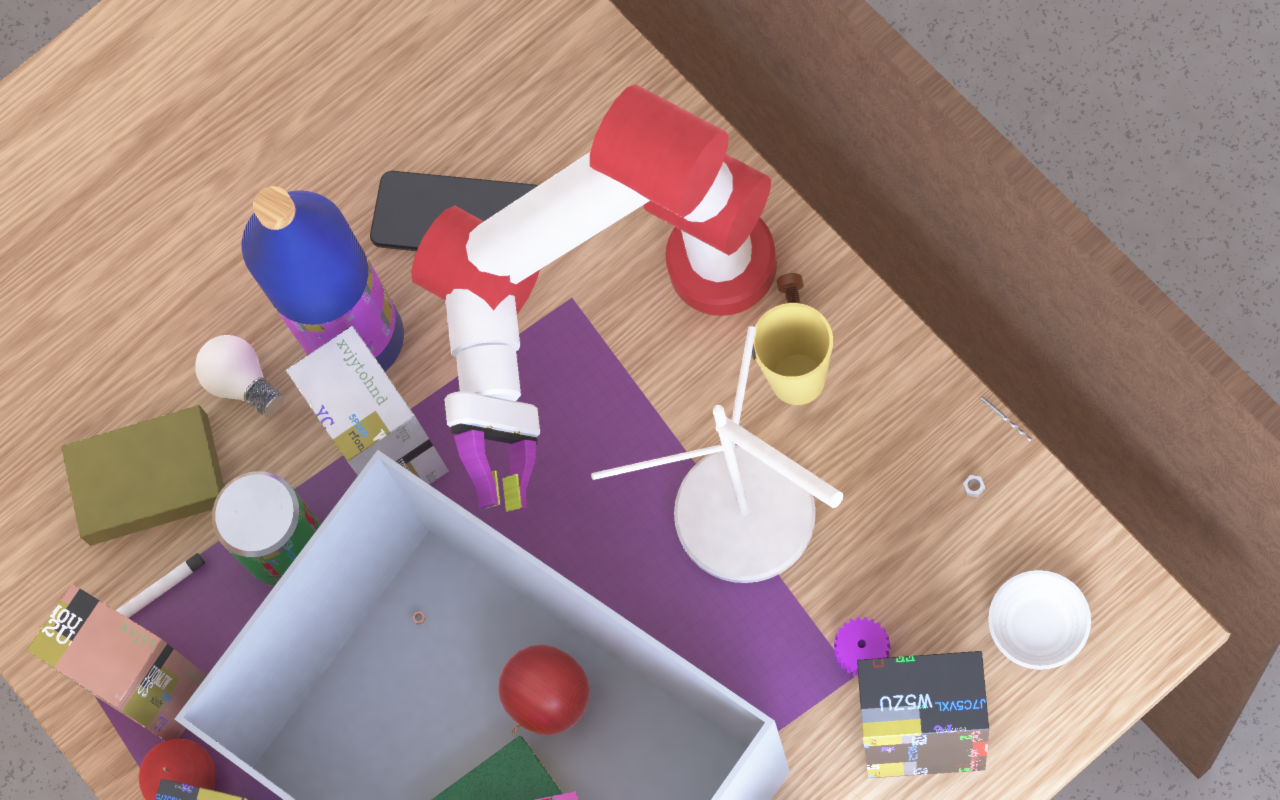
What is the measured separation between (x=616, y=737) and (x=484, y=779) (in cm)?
11.7

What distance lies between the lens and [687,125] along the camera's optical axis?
77.29 inches

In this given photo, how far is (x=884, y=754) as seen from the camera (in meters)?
2.07

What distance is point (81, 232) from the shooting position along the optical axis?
7.880 feet

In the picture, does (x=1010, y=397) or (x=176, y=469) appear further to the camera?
(x=1010, y=397)

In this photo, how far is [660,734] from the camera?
2.20 m

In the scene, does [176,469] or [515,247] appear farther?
[176,469]

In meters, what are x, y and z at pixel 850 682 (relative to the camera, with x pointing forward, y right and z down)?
(2.198, 0.176, 0.236)

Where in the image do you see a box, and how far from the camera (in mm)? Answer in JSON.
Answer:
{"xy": [363, 407], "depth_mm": 2149}

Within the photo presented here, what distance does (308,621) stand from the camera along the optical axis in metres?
2.14

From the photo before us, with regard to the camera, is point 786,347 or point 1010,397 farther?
point 1010,397

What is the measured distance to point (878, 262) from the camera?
260.6cm

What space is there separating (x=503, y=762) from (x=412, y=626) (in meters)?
0.15

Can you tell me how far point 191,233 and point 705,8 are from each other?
0.52m

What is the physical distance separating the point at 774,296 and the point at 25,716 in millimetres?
1369

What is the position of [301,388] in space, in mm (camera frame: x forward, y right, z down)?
(2159, -277, -9)

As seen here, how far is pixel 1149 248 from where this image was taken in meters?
3.28

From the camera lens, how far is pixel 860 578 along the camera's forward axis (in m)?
2.22
